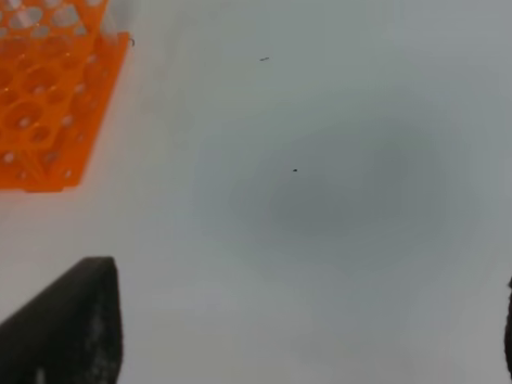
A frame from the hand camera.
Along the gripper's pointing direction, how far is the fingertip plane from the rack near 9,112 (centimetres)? Around 33.9 cm to go.
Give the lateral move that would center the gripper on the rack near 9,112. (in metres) My estimate is 0.201 m to the left.
